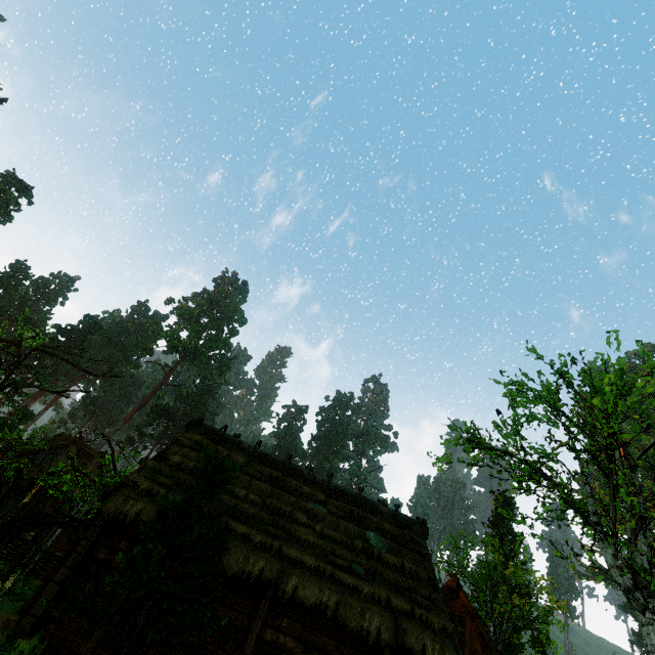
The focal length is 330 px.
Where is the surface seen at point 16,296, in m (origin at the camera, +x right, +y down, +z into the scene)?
(-52.82, -5.31, 55.69)

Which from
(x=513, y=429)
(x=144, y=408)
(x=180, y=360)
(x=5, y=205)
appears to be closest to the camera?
(x=513, y=429)

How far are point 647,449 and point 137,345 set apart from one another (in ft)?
246

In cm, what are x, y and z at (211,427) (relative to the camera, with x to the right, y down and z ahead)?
(-589, 506, 1659)

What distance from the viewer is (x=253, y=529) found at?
11.6 meters

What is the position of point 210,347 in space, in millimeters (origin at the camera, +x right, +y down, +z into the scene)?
(-22945, 3908, 64125)

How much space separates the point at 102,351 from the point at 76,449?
166ft

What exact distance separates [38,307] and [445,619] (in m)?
80.4

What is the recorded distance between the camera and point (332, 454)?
238 ft

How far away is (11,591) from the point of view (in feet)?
36.3

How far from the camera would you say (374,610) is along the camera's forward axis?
10531 mm

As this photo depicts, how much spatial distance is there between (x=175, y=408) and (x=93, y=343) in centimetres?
2143

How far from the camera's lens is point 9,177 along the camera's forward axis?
1954 inches

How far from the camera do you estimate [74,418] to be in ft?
197

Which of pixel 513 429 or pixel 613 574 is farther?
pixel 513 429

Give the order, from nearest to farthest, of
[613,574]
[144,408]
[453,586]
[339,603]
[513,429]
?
1. [339,603]
2. [613,574]
3. [513,429]
4. [453,586]
5. [144,408]

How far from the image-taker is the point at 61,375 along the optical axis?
62.7 meters

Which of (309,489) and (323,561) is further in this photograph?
(309,489)

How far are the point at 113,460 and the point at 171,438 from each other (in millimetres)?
71796

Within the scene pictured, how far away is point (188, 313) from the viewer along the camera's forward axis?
218 ft

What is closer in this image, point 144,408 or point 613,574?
point 613,574

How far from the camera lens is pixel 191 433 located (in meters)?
15.6

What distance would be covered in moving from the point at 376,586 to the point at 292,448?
62533mm
